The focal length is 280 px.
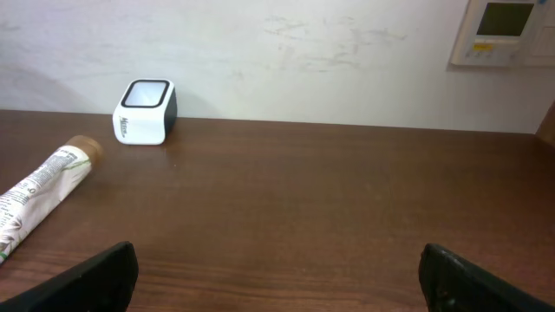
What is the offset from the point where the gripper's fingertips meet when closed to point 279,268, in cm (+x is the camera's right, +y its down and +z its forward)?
(0.5, 8.3, 19.6)

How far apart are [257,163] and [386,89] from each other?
326 millimetres

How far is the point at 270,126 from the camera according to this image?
0.60 m

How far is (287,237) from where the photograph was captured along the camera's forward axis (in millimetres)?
329

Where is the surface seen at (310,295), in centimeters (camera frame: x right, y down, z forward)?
(3.3, 13.3, 26.5)

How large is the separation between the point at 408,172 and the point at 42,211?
20.25 inches

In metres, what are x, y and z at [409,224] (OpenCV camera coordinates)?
(0.171, 0.089, 0.355)

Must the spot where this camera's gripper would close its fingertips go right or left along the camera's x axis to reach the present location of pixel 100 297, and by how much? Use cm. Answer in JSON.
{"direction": "left", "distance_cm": 4.9}

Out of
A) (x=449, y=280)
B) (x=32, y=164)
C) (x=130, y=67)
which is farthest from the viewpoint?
(x=130, y=67)

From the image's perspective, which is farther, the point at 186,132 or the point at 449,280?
the point at 186,132

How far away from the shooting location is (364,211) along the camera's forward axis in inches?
14.70

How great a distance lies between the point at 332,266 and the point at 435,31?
1.619 ft

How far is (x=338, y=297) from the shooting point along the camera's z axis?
0.26m

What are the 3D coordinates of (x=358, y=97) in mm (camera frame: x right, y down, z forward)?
(179, -123, 602)

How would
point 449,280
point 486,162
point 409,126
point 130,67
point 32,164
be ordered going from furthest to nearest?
point 409,126
point 130,67
point 486,162
point 32,164
point 449,280

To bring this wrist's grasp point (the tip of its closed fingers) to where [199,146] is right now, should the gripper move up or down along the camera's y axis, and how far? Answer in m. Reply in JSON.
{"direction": "up", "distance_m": 0.050}

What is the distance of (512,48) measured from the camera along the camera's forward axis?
0.54 metres

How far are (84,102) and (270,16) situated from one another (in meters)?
0.45

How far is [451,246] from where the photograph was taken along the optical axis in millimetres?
325

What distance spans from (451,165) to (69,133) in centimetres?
71.6

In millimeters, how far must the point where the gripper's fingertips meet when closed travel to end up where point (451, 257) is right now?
53

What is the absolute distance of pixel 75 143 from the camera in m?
0.39

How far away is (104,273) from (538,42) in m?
0.76

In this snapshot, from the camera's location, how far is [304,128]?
605 millimetres

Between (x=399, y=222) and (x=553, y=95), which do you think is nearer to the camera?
(x=399, y=222)

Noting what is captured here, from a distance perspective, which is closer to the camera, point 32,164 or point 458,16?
point 32,164

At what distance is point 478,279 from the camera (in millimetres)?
68
